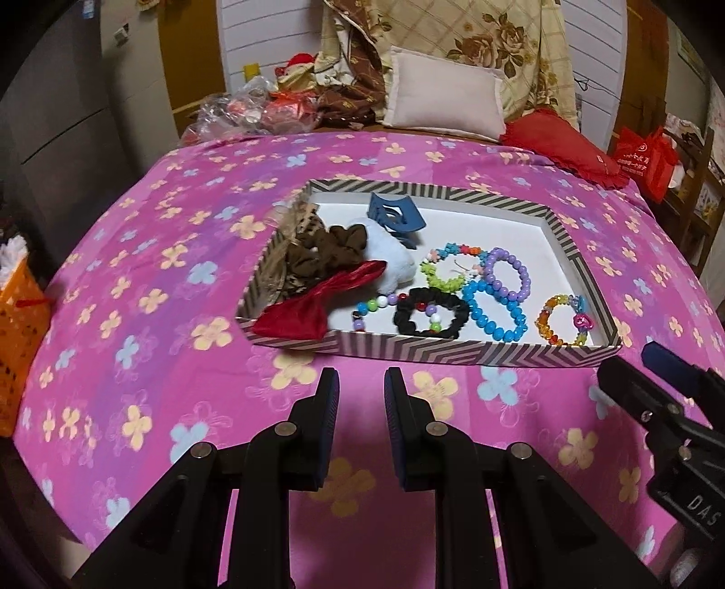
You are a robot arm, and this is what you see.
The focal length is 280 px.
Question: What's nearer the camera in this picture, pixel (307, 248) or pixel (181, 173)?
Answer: Pixel (307, 248)

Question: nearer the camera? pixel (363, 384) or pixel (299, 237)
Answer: Pixel (363, 384)

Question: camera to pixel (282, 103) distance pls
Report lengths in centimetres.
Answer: 68.6 cm

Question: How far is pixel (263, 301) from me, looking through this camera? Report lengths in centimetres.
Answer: 22.8 cm

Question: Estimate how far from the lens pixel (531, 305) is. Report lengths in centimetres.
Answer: 23.9 cm

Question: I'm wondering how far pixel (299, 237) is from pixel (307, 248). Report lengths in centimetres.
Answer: 1.6 cm

